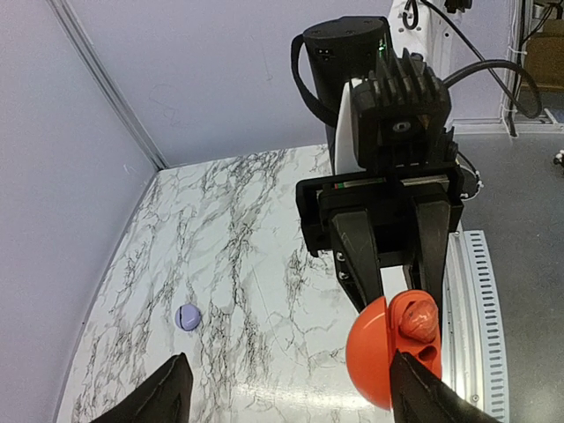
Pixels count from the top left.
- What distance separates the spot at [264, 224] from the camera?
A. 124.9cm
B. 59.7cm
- B
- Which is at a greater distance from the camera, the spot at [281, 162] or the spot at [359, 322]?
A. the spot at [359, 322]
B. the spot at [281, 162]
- B
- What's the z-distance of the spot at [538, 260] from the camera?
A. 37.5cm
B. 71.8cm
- A
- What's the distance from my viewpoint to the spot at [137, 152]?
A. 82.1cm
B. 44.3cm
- A
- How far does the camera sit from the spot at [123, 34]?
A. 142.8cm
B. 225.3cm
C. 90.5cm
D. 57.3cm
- D
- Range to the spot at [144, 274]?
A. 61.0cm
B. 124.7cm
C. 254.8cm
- A
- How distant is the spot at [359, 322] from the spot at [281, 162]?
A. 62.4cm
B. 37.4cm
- A
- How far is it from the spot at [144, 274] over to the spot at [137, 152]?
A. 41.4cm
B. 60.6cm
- A
